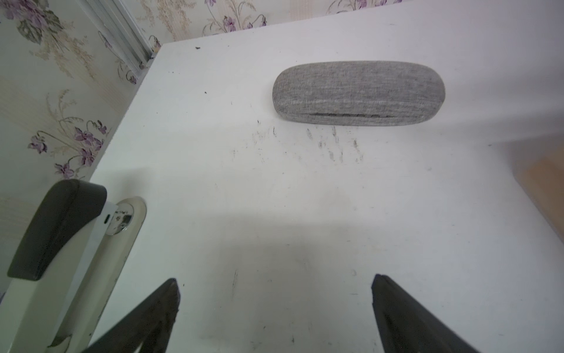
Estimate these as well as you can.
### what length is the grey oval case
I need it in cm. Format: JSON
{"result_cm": 15.5}

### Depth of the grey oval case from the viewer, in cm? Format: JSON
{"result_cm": 17.8}

